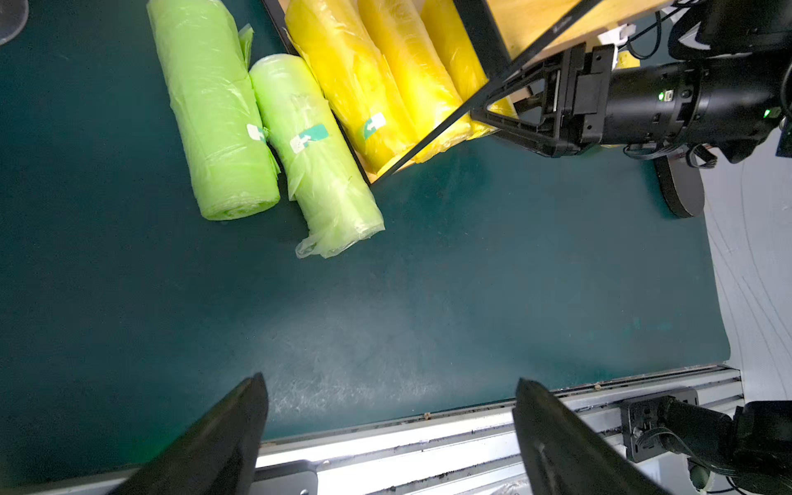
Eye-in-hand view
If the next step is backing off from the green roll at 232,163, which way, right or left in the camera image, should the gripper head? right
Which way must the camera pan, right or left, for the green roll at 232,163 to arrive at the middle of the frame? left
